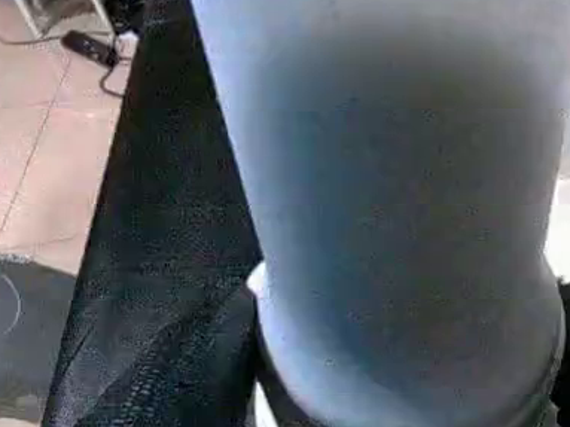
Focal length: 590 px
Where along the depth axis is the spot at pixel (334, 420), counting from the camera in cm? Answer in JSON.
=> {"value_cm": 8.1}
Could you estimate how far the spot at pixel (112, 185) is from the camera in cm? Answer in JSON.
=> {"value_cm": 25.9}
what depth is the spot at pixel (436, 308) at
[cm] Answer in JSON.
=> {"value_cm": 6.8}
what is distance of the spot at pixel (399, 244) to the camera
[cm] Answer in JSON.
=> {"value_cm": 6.3}
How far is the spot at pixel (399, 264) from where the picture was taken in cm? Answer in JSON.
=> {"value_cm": 6.4}
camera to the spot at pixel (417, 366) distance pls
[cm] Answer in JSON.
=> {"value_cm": 7.4}
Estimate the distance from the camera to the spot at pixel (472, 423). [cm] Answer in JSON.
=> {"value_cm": 7.6}
